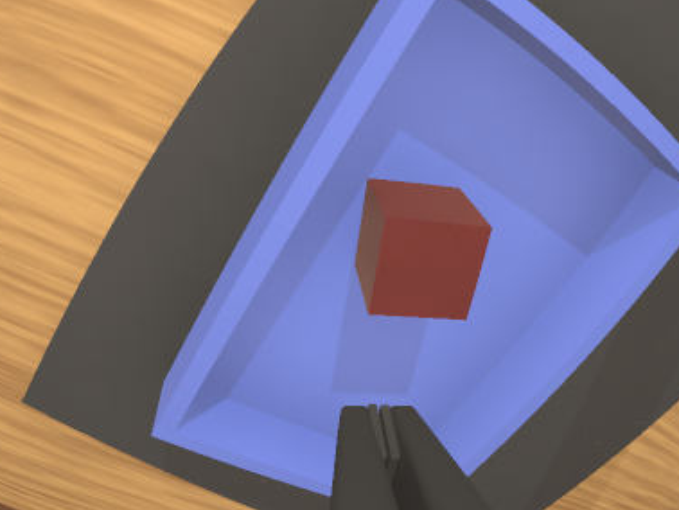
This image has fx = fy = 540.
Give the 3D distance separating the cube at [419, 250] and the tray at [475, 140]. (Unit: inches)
2.0 inches
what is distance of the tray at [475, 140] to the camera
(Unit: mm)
188 millimeters
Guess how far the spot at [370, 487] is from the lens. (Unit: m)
0.083 meters
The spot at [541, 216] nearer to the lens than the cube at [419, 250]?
no
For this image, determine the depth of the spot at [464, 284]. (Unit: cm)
17.4 centimeters
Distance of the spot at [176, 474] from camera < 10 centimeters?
no
